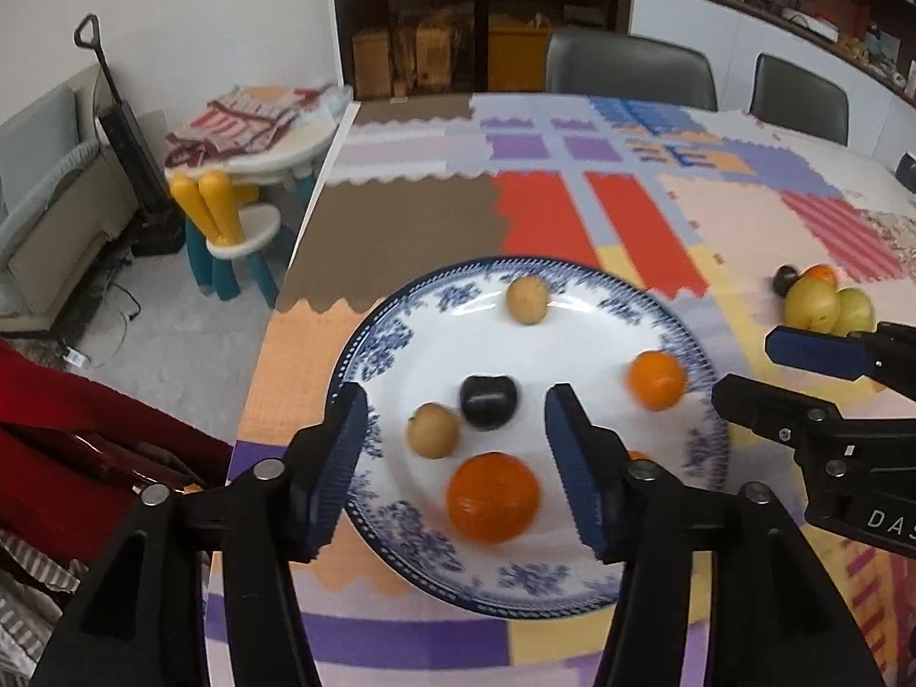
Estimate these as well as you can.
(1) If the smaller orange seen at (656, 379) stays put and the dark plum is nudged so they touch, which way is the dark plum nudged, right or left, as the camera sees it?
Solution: right
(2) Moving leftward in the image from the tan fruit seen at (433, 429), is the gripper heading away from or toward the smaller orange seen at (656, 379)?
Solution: away from
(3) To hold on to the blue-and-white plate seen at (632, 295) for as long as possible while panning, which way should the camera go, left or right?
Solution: right
